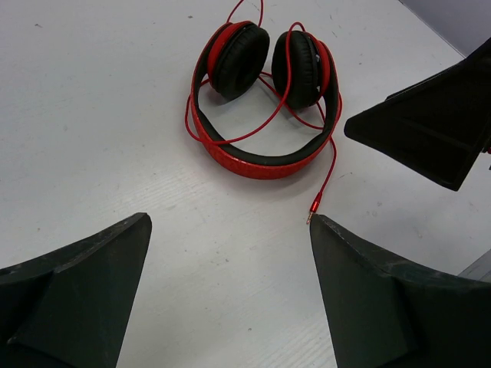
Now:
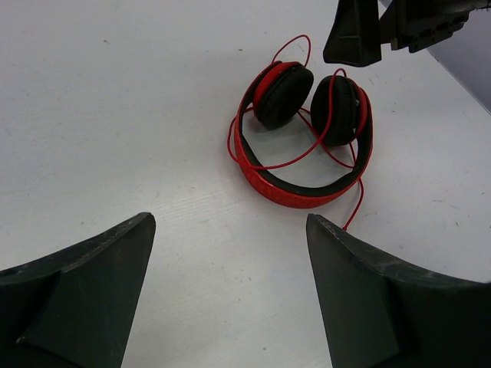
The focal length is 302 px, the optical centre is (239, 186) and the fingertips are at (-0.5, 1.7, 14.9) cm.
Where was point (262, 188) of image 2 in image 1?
[228, 163]
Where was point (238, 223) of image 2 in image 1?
[208, 204]
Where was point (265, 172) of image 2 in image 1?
[229, 147]
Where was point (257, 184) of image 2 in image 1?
[222, 160]
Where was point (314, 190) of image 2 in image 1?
[284, 158]
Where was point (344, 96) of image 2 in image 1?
[303, 52]
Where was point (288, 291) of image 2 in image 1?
[269, 267]
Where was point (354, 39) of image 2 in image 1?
out of view
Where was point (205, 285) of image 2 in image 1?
[180, 274]
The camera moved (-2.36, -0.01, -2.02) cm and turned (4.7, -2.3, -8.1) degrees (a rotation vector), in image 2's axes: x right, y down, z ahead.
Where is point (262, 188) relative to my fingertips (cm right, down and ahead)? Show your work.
Match in image 1: (228, 163)
Lens distortion: small
With the camera's turn undone = (228, 163) rotated by (-4.7, 2.3, 8.1) degrees = (242, 187)
Disparity in x = 242 - 262 = -20 px
Pixels from centre = 242 - 239 = 3 px
Depth = (focal length · move right - pixels from centre · move ahead) / disparity = (302 · (-2.36) - 3 · (-2.02)) / (-20) = (-712.72 - (-6.06)) / (-20) = -706.66 / (-20) = 35.3 cm
Right of the camera = (x - centre x) · depth / focal length = (262 - 239) · 35.3 / 302 = 2.7 cm
Down from the camera = (y - centre y) · depth / focal length = (188 - 186) · 35.3 / 302 = 0.2 cm
Offset = (right, down, depth) - fingertips = (2.7, 0.2, 35.3) - (-0.5, 1.7, 14.9) = (3.2, -1.5, 20.4) cm
Between the fingers? no
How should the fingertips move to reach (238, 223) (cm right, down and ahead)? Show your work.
Match in image 1: (208, 204)
Lens distortion: small
With the camera's turn undone = (208, 204) rotated by (-4.7, 2.3, 8.1) degrees = (216, 225)
Disparity in x = 216 - 238 = -22 px
Pixels from centre = 216 - 239 = -23 px
Depth = (focal length · move right - pixels from centre · move ahead) / disparity = (302 · (-2.36) - (-23) · (-2.02)) / (-22) = (-712.72 - 46.46) / (-22) = -759.18 / (-22) = 34.5 cm
Right of the camera = (x - centre x) · depth / focal length = (238 - 239) · 34.5 / 302 = -0.1 cm
Down from the camera = (y - centre y) · depth / focal length = (223 - 186) · 34.5 / 302 = 4.2 cm
Offset = (right, down, depth) - fingertips = (-0.1, 4.2, 34.5) - (-0.5, 1.7, 14.9) = (0.4, 2.5, 19.6) cm
Between the fingers? no
